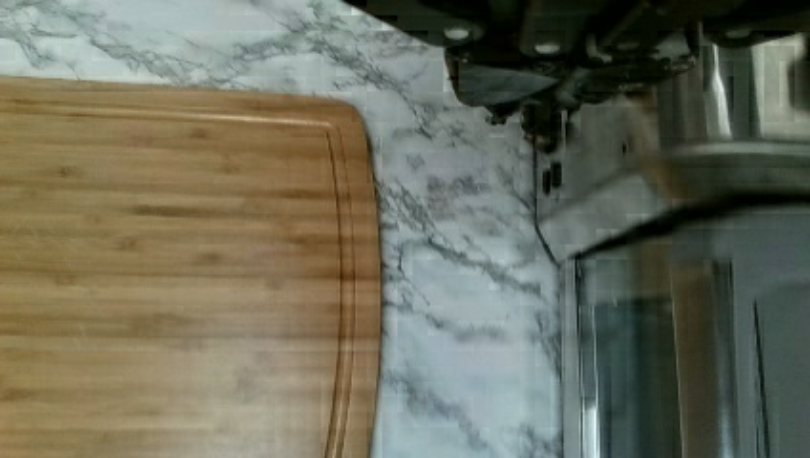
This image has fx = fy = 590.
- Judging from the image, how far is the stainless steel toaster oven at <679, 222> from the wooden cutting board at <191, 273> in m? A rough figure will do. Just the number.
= 0.28
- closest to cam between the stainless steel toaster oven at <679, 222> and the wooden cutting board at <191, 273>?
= stainless steel toaster oven
